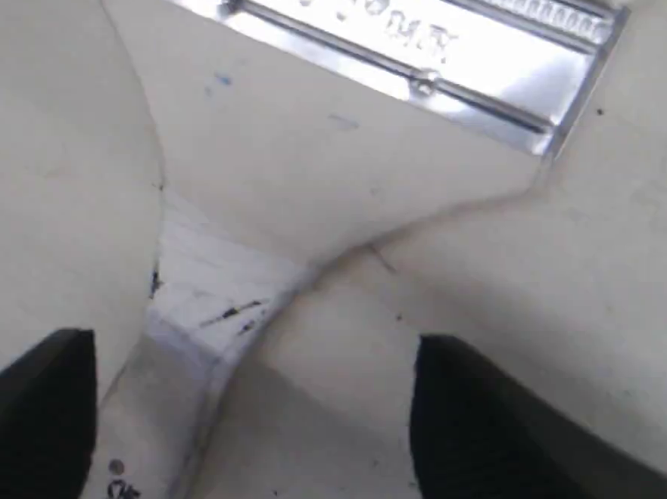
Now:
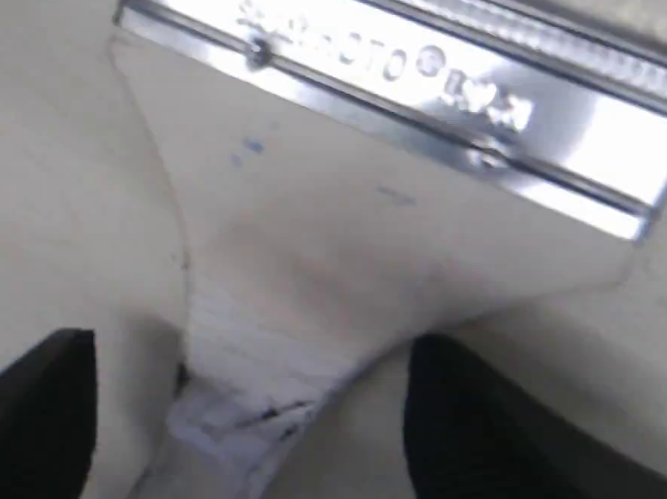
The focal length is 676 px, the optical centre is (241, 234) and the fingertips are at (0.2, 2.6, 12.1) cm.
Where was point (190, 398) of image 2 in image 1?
[162, 301]
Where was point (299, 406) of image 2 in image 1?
[255, 305]
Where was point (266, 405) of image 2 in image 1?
[226, 305]
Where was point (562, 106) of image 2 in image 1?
[484, 40]
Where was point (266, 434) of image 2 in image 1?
[226, 330]
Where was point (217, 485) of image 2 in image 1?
[184, 376]
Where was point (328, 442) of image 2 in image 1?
[279, 337]
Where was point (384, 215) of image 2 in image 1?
[333, 139]
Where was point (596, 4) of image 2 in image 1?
out of view
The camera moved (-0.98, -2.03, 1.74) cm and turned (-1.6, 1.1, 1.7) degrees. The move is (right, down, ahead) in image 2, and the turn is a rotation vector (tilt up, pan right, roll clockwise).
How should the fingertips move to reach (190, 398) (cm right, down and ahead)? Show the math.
Match in image 1: (162, 301)
Lens distortion: small
Without the rotation = (162, 301) rotated by (1.6, -1.1, -1.7) degrees = (151, 285)
Parallax in y = 285 - 398 = -113 px
Pixels from centre = 285 - 234 = 51 px
Depth = (focal length × move down - pixels from centre × move ahead) / parallax = (676 × (-2.03) - 51 × 1.74) / (-113) = (-1372.28 - 88.74) / (-113) = -1461.02 / (-113) = 12.9 cm
Right of the camera = (x - centre x) × depth / focal length = (190 - 241) × 12.9 / 676 = -1.0 cm
Down from the camera = (y - centre y) × depth / focal length = (398 - 234) × 12.9 / 676 = 3.1 cm
From the fingertips = (right, down, depth) - fingertips = (-1.0, 3.1, 12.9) - (0.2, 2.6, 12.1) = (-1.2, 0.5, 0.8) cm
Between the fingers? maybe
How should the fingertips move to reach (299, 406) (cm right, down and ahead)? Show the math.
Match in image 1: (255, 305)
Lens distortion: small
Without the rotation = (255, 305) rotated by (1.6, -1.1, -1.7) degrees = (244, 286)
Parallax in y = 286 - 406 = -120 px
Pixels from centre = 286 - 234 = 52 px
Depth = (focal length × move down - pixels from centre × move ahead) / parallax = (676 × (-2.03) - 52 × 1.74) / (-120) = (-1372.28 - 90.48) / (-120) = -1462.76 / (-120) = 12.2 cm
Right of the camera = (x - centre x) × depth / focal length = (299 - 241) × 12.2 / 676 = 1.0 cm
Down from the camera = (y - centre y) × depth / focal length = (406 - 234) × 12.2 / 676 = 3.1 cm
From the fingertips = (right, down, depth) - fingertips = (1.0, 3.1, 12.2) - (0.2, 2.6, 12.1) = (0.8, 0.5, 0.1) cm
Between the fingers? yes
